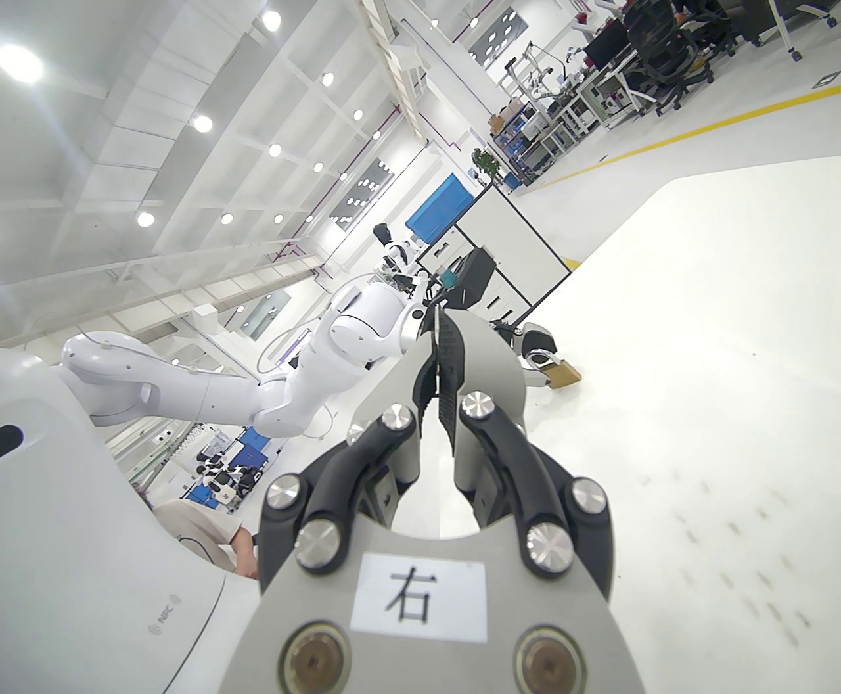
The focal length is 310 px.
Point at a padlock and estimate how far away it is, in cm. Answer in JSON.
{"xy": [559, 372], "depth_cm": 36.9}
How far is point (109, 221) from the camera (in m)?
3.180
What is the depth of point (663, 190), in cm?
49.7
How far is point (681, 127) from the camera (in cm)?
264.7
